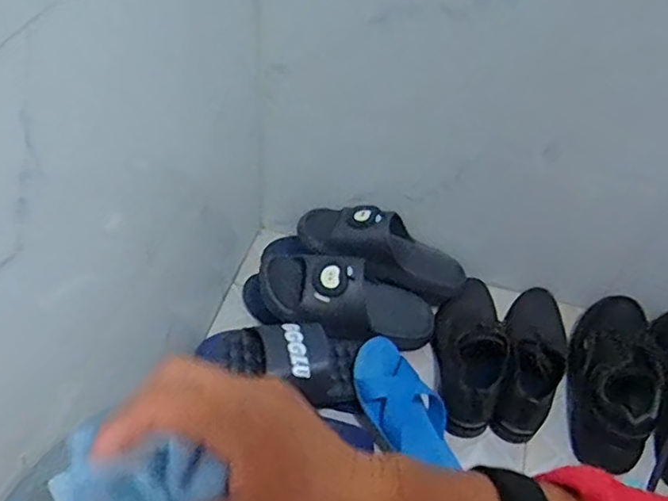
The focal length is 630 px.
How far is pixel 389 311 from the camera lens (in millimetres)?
966

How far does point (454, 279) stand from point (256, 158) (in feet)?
1.235

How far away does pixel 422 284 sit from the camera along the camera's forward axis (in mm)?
1011

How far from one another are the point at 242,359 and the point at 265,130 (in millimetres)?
392

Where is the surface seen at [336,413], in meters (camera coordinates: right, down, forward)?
(0.004, 0.234, 0.892)

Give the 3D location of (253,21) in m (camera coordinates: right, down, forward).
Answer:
(-0.111, -0.315, 0.908)

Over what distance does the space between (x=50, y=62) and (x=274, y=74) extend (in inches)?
11.89

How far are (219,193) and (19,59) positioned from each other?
1.114 ft

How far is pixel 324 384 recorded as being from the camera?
84.3cm

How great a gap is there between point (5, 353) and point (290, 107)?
0.535 metres

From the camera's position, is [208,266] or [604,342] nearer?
[604,342]

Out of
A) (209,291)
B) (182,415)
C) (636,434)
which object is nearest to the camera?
(182,415)

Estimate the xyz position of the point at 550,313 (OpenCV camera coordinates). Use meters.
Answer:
(0.365, 0.107, 1.055)

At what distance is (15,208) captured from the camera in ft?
1.521

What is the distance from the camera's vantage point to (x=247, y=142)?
1.029 m

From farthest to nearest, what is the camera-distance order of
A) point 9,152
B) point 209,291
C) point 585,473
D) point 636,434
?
point 209,291 → point 636,434 → point 9,152 → point 585,473

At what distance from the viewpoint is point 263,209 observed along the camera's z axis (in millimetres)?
1096

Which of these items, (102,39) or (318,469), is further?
(102,39)

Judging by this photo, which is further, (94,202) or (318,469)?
(94,202)

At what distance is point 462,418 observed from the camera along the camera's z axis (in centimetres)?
87.8

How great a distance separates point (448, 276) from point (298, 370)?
0.335m

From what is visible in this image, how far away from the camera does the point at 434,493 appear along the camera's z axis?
0.942 feet

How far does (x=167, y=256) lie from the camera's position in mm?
987
